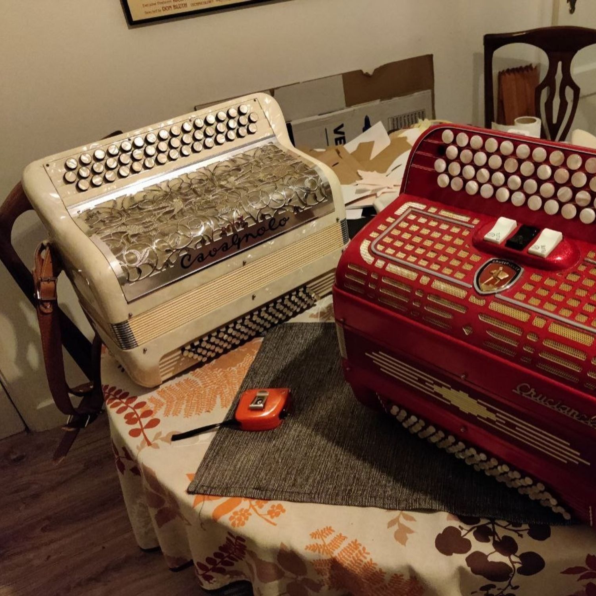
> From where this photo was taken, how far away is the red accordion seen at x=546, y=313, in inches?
28.4 inches
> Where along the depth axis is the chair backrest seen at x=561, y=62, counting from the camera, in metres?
1.653 metres
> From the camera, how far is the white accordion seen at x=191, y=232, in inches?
37.0 inches
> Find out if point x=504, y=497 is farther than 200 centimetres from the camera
No
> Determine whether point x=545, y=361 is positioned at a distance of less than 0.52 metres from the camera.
No
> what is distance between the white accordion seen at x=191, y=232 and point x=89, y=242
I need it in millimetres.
121 millimetres
